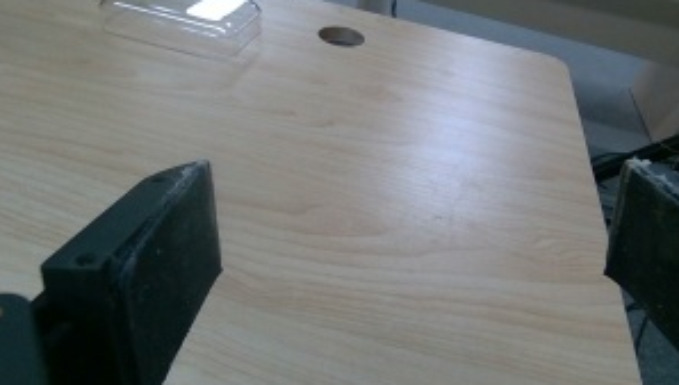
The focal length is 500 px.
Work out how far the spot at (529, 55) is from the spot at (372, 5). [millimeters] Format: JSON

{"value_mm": 1091}

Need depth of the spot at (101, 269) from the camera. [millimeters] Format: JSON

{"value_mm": 65}

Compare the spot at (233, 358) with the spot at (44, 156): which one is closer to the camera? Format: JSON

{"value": "spot at (233, 358)"}

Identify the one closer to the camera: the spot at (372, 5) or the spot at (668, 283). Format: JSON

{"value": "spot at (668, 283)"}

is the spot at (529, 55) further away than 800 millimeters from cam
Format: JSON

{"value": false}

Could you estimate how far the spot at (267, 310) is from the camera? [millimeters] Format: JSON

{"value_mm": 258}

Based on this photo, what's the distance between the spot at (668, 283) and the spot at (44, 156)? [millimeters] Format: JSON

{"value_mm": 347}

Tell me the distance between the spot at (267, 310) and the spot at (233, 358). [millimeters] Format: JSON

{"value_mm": 29}

